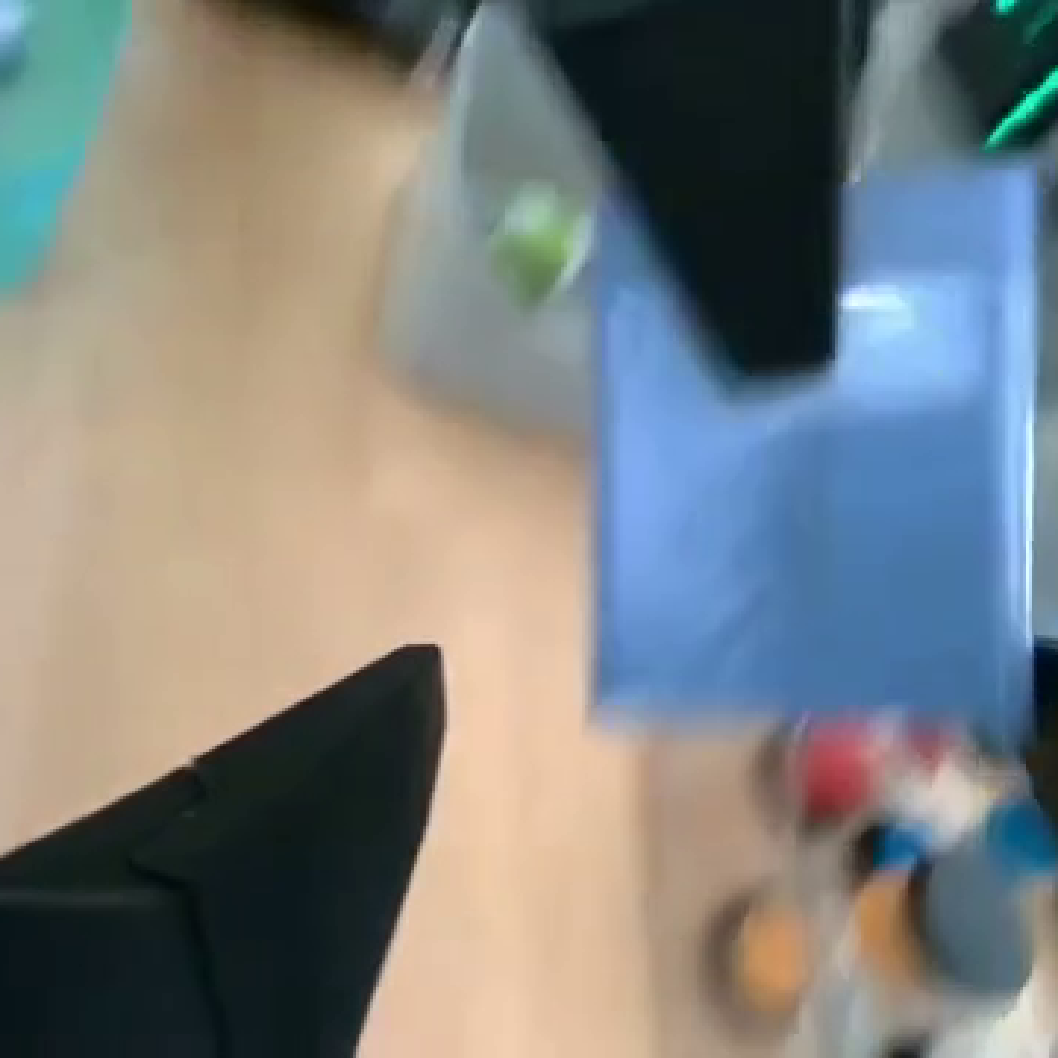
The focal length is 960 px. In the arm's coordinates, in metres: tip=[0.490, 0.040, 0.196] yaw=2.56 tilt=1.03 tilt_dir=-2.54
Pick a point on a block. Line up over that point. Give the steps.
Block: pixel (812, 468)
Going straight down, the gripper lands at: (739, 687)
Error right in the image ≈ -0.006 m (measured parallel to the ground, though from here the point appears right of the landing spot)
Error up in the image ≈ 0.015 m
Image right, in the arm's axes = (cos(yaw), sin(yaw)) = (cos(2.56), sin(2.56)) = (-0.836, 0.549)
Image up, in the arm's axes = (-sin(yaw), cos(yaw)) = (-0.549, -0.836)
Move = error right * image right + error up * image up = -0.006 * (-0.836, 0.549) + 0.015 * (-0.549, -0.836) = (-0.003, -0.016) m
Goal = tip + move = (0.490, 0.040) + (-0.003, -0.016) = (0.487, 0.024) m
Length of the move = sqrt((-0.003)^2 + (-0.016)^2) = 0.016 m
Lined up before moving (within 0.02 m)? 0.016 < 0.02, so yes
